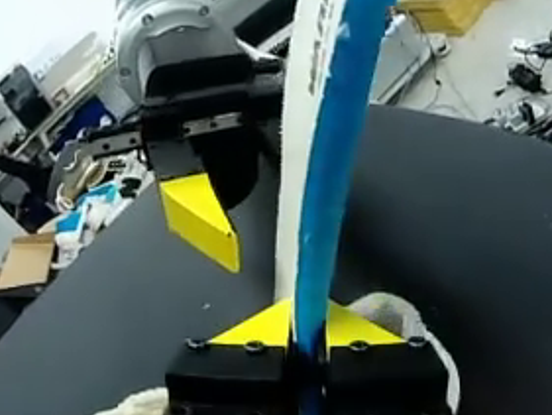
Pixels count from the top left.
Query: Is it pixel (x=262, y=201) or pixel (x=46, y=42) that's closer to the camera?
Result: Between pixel (x=262, y=201) and pixel (x=46, y=42), the one closer to the camera is pixel (x=262, y=201).
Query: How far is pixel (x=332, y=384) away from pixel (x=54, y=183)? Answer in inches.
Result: Straight-line distance, pixel (x=332, y=384) to pixel (x=54, y=183): 61.1 inches.
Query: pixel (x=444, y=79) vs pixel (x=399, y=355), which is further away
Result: Depth comparison of pixel (x=444, y=79) and pixel (x=399, y=355): the farther is pixel (x=444, y=79).
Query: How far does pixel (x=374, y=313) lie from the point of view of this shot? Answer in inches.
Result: Pixel (x=374, y=313) appears at a camera distance of 7.2 inches.
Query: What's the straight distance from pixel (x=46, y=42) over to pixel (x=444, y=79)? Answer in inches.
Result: Measured in 3D, the distance from pixel (x=46, y=42) to pixel (x=444, y=79) is 156.9 inches.
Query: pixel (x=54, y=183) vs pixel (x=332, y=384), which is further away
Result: Of the two, pixel (x=54, y=183) and pixel (x=332, y=384), the farther is pixel (x=54, y=183).
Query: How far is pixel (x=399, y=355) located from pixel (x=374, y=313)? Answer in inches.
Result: The Euclidean distance from pixel (x=399, y=355) to pixel (x=374, y=313) measures 4.1 inches.
